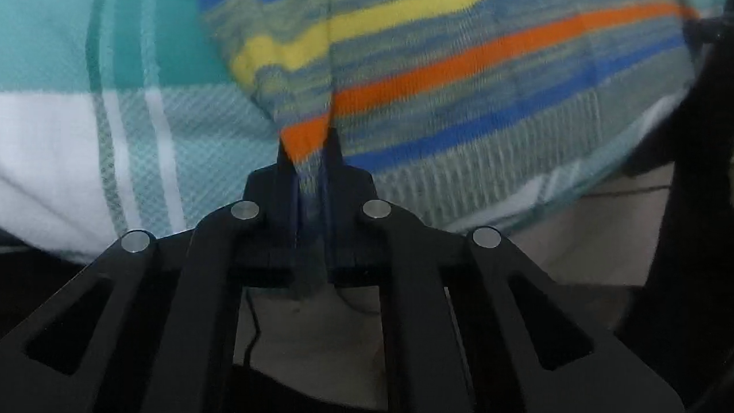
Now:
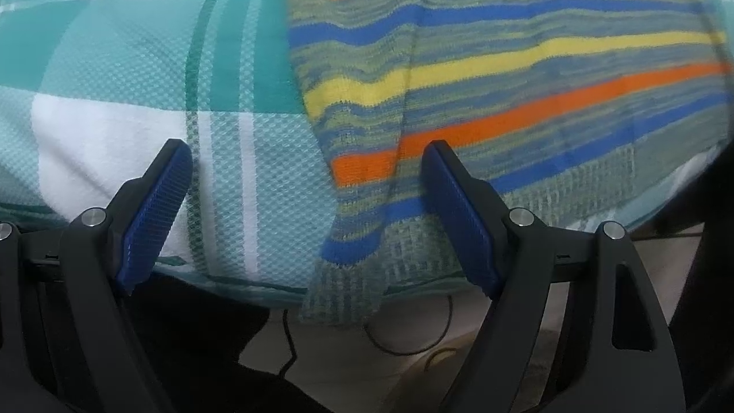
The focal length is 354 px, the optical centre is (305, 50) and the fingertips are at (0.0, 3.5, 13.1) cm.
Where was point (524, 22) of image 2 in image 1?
out of view
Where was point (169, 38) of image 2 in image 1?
[70, 14]
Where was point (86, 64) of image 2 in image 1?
out of view
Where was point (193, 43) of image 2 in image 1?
[92, 16]
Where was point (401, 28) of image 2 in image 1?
out of view
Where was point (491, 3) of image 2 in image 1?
out of view
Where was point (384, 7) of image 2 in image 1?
out of view
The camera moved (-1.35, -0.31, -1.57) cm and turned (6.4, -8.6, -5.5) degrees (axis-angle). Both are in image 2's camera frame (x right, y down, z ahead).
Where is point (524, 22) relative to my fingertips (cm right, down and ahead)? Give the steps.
In image 1: out of view, so can't triangulate
Depth by eye ≈ 13.8 cm
Right of the camera ≈ 10.0 cm
Down from the camera ≈ -1.3 cm
Offset = (right, down, depth) - fingertips = (10.0, -1.3, 13.8) - (0.0, 3.5, 13.1) = (10.0, -4.8, 0.7) cm
Between the fingers? no
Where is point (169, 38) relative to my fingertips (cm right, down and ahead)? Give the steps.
In image 1: (70, 14)
Lens distortion: too large to triangulate
Depth by eye ≈ 14.8 cm
Right of the camera ≈ -6.0 cm
Down from the camera ≈ -0.5 cm
Offset = (right, down, depth) - fingertips = (-6.0, -0.5, 14.8) - (0.0, 3.5, 13.1) = (-6.0, -4.0, 1.7) cm
Between the fingers? no
